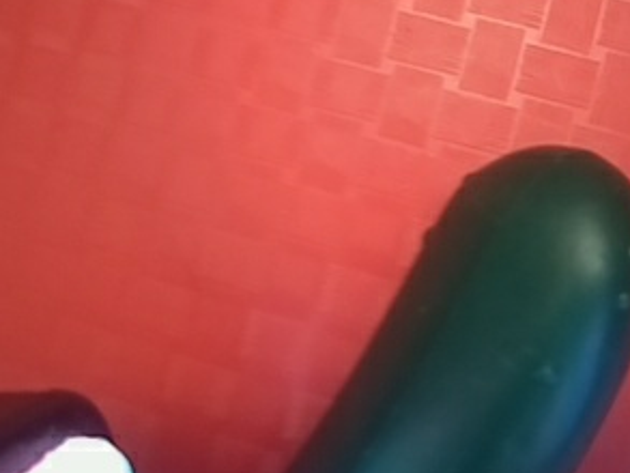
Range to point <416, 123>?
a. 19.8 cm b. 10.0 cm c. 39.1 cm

b

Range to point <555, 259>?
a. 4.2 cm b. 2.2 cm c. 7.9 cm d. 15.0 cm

c

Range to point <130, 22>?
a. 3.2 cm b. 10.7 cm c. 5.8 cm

b

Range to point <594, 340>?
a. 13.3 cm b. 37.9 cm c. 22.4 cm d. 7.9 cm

d

